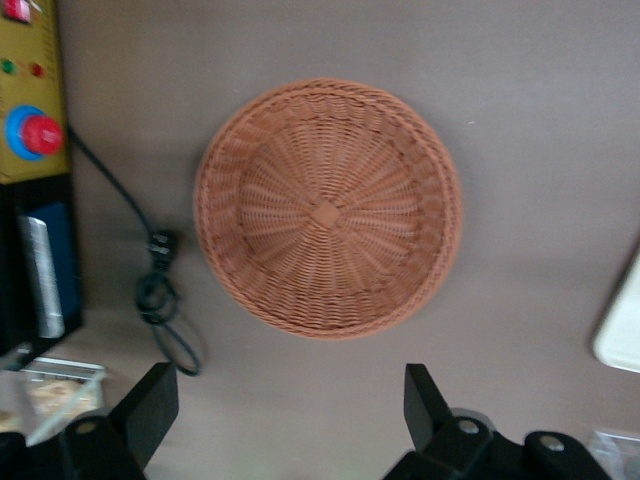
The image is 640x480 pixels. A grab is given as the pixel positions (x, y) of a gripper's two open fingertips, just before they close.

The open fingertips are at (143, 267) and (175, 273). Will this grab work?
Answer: Yes

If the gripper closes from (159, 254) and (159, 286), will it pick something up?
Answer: No

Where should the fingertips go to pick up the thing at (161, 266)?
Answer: [[131, 270], [183, 278]]

